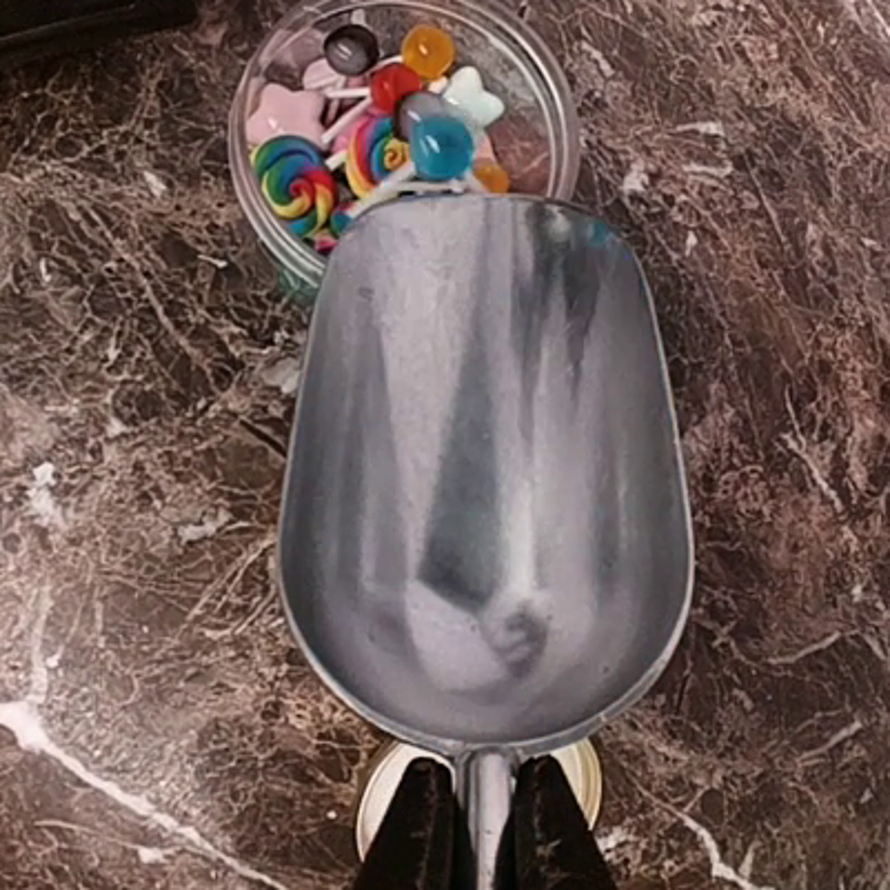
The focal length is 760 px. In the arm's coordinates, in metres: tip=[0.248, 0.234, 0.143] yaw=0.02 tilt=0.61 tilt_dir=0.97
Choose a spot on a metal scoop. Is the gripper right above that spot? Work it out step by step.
Metal scoop: pixel (487, 533)
Spot straight below the gripper: (314, 595)
Error right in the picture ≈ 0.005 m
Error up in the picture ≈ 0.034 m
Picture right, in the arm's axes = (cos(yaw), sin(yaw)) = (cos(0.02), sin(0.02)) = (1.000, 0.020)
Picture up, in the arm's axes = (-sin(yaw), cos(yaw)) = (-0.020, 1.000)
Move = error right × picture right + error up × picture up = 0.005 × (1.000, 0.020) + 0.034 × (-0.020, 1.000) = (0.004, 0.034) m
New position = tip + move = (0.248, 0.234) + (0.004, 0.034) = (0.252, 0.268) m
Distance to move = √(0.004² + 0.034²) = 0.034 m
Lined up (within 0.02 m)? 0.034 ≥ 0.02, so no
